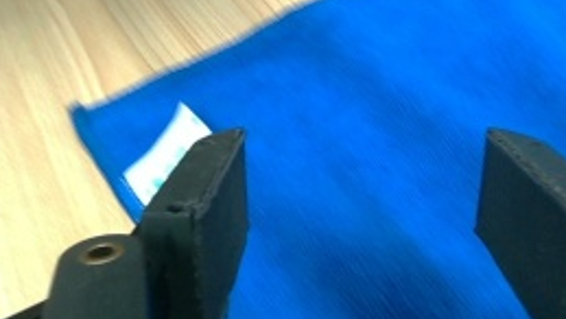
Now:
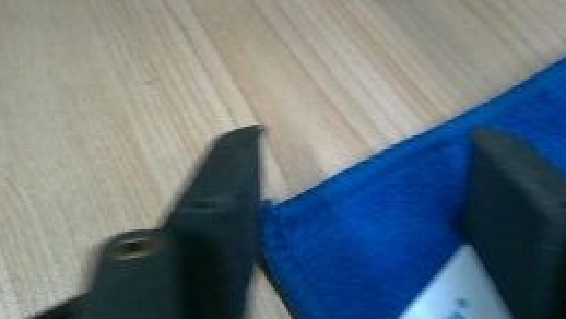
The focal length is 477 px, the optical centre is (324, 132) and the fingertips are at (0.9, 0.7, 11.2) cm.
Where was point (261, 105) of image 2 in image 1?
[100, 62]
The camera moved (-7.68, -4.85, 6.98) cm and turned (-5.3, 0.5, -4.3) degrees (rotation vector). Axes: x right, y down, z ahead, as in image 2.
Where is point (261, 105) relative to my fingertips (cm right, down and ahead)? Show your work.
Match in image 1: (100, 62)
Lens distortion: small
Corrected for the turn = (100, 62) rotated by (5.3, -0.5, 4.3) degrees = (98, -1)
Parallax in x = 98 - 261 = -163 px
Pixels from centre = 98 - 324 = -226 px
Depth = (focal length * move right - pixels from centre * move ahead) / parallax = (477 * (-7.68) - (-226) * 6.98) / (-163) = (-3663.36 - (-1577.48)) / (-163) = -2085.88 / (-163) = 12.8 cm
Right of the camera = (x - centre x) * depth / focal length = (261 - 324) * 12.8 / 477 = -1.7 cm
Down from the camera = (y - centre y) * depth / focal length = (105 - 132) * 12.8 / 477 = -0.7 cm
From the fingertips = (right, down, depth) - fingertips = (-1.7, -0.7, 12.8) - (0.9, 0.7, 11.2) = (-2.6, -1.4, 1.6) cm
Between the fingers? no
